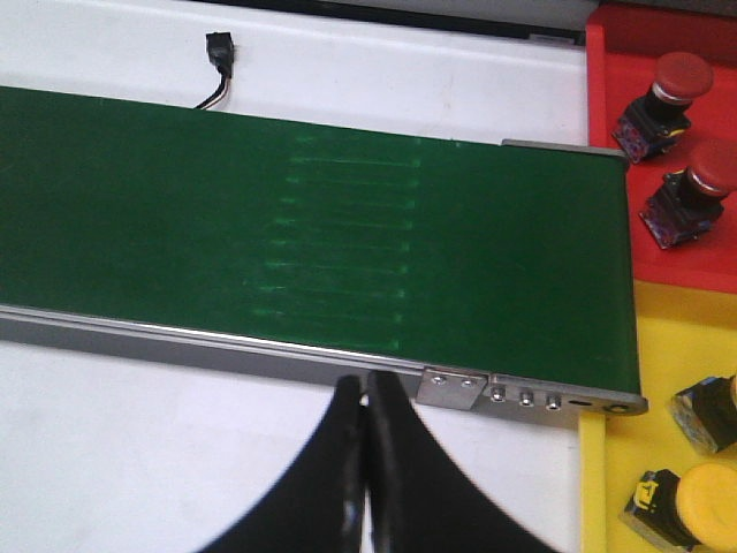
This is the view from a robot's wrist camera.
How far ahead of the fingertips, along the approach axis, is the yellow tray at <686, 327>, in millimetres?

237 millimetres

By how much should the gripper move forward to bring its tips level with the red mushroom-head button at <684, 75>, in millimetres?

292 millimetres

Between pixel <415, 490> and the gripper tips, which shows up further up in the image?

the gripper tips

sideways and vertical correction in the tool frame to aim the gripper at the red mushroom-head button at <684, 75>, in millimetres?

right 202 millimetres and up 55 millimetres

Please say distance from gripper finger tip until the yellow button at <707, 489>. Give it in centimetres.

22.0 centimetres

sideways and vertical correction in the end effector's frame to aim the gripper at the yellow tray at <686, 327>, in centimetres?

right 20.5 centimetres and down 9.9 centimetres

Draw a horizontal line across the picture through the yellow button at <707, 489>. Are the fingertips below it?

no

